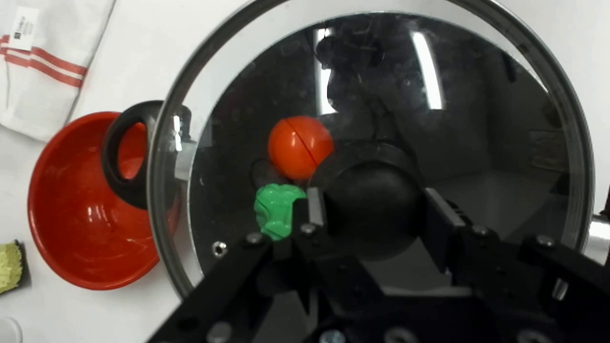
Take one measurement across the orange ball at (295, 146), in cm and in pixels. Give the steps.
Physical span: about 3.9 cm
Opposite edges: (277, 168), (318, 121)
Apparent span = sqrt((318 - 277)^2 + (168 - 121)^2) = 62 px
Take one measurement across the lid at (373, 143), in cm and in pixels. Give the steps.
Physical span: about 26.0 cm
Opposite edges: (151, 150), (588, 137)
Apparent span = sqrt((588 - 151)^2 + (150 - 137)^2) = 437 px
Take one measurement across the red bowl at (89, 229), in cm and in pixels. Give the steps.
Physical span: about 15.4 cm
Opposite edges: (62, 129), (108, 289)
Apparent span = sqrt((108 - 62)^2 + (289 - 129)^2) = 166 px
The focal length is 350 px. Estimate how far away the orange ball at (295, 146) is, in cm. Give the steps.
Depth = focal length * physical span / apparent span = 350 * 3.9 / 62 = 22.0 cm
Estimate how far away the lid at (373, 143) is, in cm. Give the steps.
Depth = focal length * physical span / apparent span = 350 * 26.0 / 437 = 20.8 cm
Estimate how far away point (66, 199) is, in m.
0.35
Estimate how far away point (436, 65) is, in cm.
20.3
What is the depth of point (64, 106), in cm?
38.9
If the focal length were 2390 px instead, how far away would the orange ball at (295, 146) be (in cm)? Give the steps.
Depth = focal length * physical span / apparent span = 2390 * 3.9 / 62 = 150.3 cm
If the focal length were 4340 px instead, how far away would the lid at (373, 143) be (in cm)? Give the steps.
Depth = focal length * physical span / apparent span = 4340 * 26.0 / 437 = 258.2 cm
